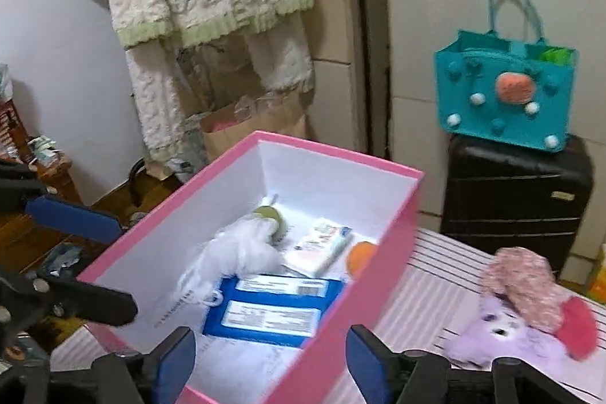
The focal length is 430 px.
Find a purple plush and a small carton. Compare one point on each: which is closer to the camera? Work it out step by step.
Purple plush: at (510, 336), depth ~ 30.8 cm
Small carton: at (324, 247), depth ~ 44.2 cm
Comparison: 30.8 < 44.2
Closer: purple plush
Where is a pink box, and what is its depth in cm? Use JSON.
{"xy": [333, 342], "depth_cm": 30.1}
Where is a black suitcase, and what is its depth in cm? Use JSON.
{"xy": [515, 193], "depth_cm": 80.3}
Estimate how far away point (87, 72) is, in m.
1.348
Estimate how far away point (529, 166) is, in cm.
75.6
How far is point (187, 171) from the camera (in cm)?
140.0
